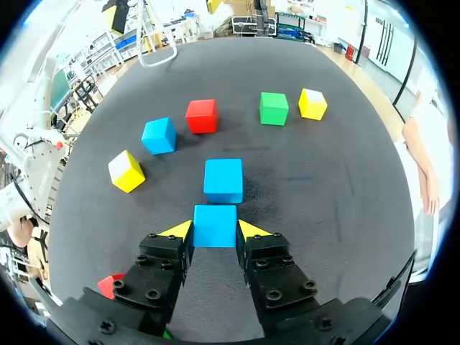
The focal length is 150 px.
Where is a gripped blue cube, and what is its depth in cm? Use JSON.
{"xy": [214, 221], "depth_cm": 9.5}
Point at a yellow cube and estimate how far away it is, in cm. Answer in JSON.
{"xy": [126, 175], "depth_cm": 13.7}
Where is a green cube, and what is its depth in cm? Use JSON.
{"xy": [274, 109], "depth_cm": 15.4}
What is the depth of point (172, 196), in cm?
14.7
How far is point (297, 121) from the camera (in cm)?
17.4
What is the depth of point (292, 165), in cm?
14.7
